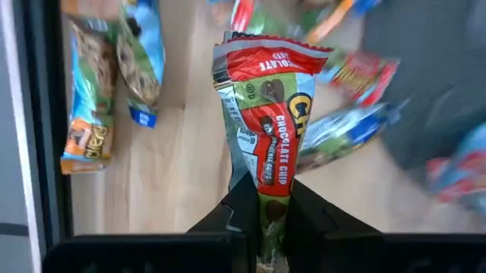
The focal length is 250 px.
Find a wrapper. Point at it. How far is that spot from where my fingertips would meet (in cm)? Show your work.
Where the fingertips would meet: at (267, 181), depth: about 11.0 cm
Wrapper: at (140, 51), depth: about 17.2 cm
Forward = object depth - fingertip depth = 17.2 - 11.0 = 6.2 cm
Right of the fingertips: about -8.3 cm
Down from the fingertips: about -8.0 cm
Total distance = sqrt(forward^2 + right^2 + down^2) = sqrt(6.2^2 + (-8.3)^2 + (-8.0)^2) = 13.1 cm
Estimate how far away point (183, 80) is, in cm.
20.0
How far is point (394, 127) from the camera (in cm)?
22.1
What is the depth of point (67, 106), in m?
0.195
